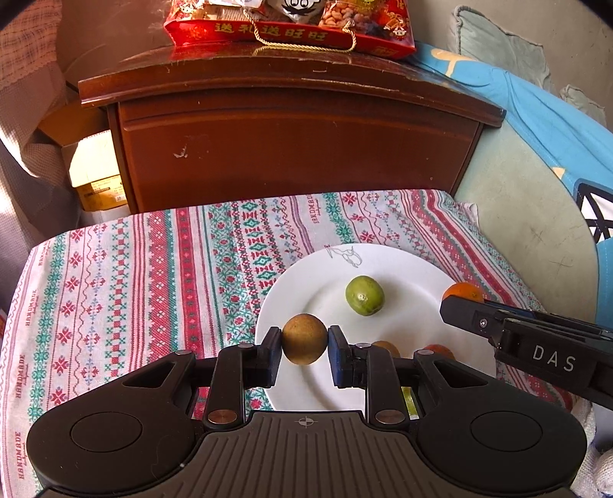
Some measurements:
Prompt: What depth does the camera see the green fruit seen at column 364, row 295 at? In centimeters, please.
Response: 21.7cm

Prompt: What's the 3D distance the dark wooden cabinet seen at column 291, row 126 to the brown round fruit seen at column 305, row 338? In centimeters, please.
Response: 21.3cm

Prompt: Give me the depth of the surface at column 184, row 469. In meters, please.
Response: 0.041m

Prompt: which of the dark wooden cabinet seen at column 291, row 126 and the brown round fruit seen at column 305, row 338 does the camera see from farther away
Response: The dark wooden cabinet

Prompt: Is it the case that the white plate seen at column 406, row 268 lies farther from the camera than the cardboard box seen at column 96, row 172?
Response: Nope

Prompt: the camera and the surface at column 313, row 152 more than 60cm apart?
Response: Nope

